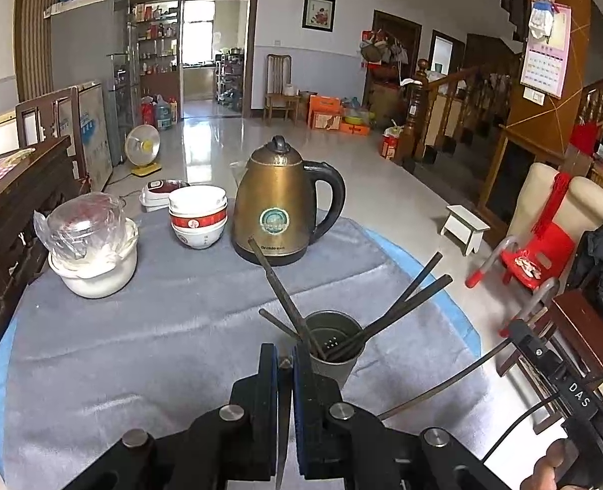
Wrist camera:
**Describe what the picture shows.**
A black gripper points at a cup of dark utensils on a grey cloth-covered table with a kettle and bowls, in a home with a staircase and chairs behind.

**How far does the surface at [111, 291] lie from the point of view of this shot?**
46.7 centimeters.

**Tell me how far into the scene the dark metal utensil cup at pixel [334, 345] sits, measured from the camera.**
38.2 centimeters.

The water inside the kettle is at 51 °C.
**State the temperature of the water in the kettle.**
The water in the kettle is at 51 °C.

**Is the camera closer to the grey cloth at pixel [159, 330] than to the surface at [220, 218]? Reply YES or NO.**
YES.

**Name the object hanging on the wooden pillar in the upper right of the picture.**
It is a wall calendar.

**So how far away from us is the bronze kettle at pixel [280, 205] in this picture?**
53.2 centimeters.

